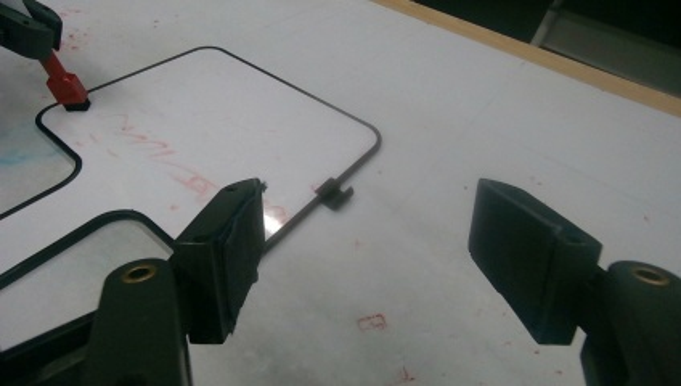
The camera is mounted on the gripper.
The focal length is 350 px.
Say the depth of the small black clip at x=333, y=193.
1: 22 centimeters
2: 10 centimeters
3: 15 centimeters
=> 1
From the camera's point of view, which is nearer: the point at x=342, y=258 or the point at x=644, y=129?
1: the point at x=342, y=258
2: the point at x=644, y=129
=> 1
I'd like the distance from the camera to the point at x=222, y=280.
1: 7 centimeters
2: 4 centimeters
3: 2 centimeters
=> 1
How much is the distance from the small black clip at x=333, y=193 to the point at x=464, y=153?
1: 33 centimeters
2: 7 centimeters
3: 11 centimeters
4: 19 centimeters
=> 3
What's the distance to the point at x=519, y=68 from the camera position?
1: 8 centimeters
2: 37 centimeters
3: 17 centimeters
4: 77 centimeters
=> 2
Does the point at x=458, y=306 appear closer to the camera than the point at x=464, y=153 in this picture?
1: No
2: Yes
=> 2
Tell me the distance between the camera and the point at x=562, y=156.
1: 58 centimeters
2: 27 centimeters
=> 2
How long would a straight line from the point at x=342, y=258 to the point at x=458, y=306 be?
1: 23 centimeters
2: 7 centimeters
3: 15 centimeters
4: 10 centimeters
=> 2
